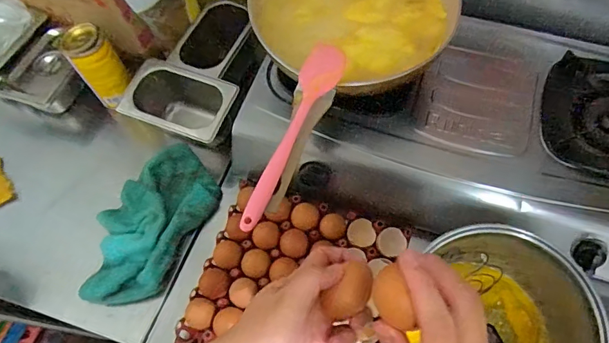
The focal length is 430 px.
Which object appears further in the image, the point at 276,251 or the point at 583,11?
the point at 583,11

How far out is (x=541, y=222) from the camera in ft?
2.065

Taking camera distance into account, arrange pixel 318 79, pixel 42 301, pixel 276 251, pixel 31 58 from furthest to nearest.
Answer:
pixel 31 58 → pixel 42 301 → pixel 276 251 → pixel 318 79

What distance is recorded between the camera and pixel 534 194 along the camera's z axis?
2.115 feet

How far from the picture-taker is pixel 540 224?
629 millimetres

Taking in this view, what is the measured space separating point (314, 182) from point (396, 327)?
391 millimetres

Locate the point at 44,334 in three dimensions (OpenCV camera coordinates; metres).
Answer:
(-0.777, 0.493, 1.342)

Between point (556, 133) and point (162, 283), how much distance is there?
0.650 meters

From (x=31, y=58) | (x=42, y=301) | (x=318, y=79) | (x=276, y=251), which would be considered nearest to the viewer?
(x=318, y=79)

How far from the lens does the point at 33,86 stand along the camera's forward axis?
0.813 metres

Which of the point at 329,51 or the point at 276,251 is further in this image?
the point at 276,251

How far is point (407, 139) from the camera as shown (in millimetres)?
680

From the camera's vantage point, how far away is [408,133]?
674mm

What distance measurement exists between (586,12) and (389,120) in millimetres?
432

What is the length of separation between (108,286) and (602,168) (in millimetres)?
759

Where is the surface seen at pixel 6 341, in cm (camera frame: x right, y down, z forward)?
(-82.7, 47.4, 124.9)

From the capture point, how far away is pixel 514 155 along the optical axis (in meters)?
0.648

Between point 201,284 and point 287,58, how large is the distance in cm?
36.7

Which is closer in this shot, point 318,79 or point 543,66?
point 318,79

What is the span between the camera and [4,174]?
79.3 centimetres

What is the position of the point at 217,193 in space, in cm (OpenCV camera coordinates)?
(-14.4, 3.8, 74.3)

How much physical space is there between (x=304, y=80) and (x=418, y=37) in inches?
8.19

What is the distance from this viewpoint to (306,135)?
53.3cm
